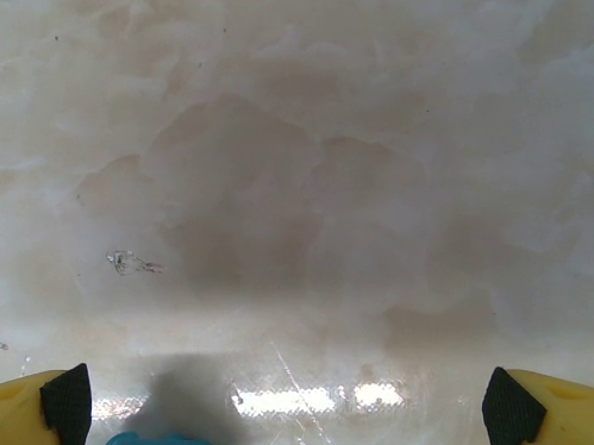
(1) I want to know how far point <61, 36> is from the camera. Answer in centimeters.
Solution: 12.7cm.
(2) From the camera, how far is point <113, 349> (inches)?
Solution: 5.4in.
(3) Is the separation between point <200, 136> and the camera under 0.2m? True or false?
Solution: True.
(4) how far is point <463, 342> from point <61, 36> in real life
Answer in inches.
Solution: 5.6in.
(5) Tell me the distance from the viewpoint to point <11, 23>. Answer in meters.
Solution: 0.127m.
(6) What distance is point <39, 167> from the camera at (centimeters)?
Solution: 13.2cm.
